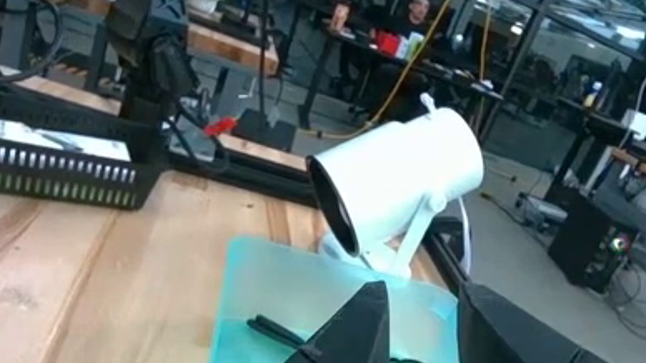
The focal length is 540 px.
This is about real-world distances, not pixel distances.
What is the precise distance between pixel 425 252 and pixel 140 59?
38.3cm

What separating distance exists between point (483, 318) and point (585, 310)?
3.105 m

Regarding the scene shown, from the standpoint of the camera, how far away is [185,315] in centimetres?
40.8

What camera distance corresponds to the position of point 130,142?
0.582m

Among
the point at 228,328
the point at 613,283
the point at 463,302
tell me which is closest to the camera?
the point at 463,302

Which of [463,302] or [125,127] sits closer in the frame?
[463,302]

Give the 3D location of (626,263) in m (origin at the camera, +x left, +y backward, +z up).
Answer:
(-1.896, -3.153, -0.509)

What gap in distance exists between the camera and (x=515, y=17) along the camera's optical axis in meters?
4.601

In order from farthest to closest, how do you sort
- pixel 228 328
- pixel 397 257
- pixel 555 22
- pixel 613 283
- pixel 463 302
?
pixel 555 22 > pixel 613 283 > pixel 397 257 > pixel 228 328 > pixel 463 302

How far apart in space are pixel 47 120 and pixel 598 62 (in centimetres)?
512.8

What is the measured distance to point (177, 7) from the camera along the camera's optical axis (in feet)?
1.922

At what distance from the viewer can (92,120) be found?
57.9cm

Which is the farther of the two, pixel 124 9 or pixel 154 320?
pixel 124 9

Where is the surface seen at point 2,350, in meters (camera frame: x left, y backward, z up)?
(0.184, -0.326, -0.098)

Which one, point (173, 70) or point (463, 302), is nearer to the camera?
point (463, 302)

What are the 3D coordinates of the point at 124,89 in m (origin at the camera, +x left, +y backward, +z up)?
(0.233, -0.676, 0.108)

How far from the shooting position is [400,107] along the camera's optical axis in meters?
4.208

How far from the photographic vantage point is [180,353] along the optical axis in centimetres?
36.9

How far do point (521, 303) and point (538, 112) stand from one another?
2688mm

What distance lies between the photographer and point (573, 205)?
10.937 ft

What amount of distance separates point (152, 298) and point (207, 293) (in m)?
0.045

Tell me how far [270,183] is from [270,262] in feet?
0.863

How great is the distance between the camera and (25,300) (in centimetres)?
36.9
